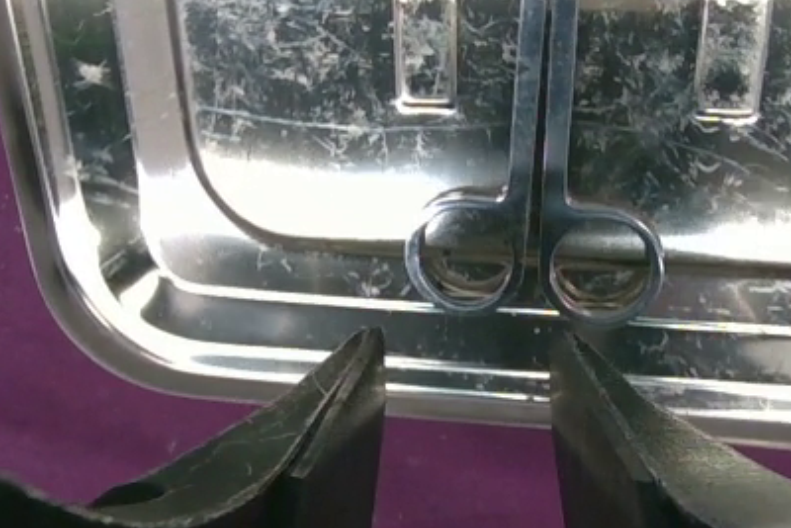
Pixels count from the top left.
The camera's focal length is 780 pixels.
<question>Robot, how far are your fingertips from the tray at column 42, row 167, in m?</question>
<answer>~0.113 m.</answer>
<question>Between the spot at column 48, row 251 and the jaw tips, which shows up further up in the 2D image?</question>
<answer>The spot at column 48, row 251.</answer>
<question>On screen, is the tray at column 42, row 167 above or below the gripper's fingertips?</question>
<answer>Above.</answer>
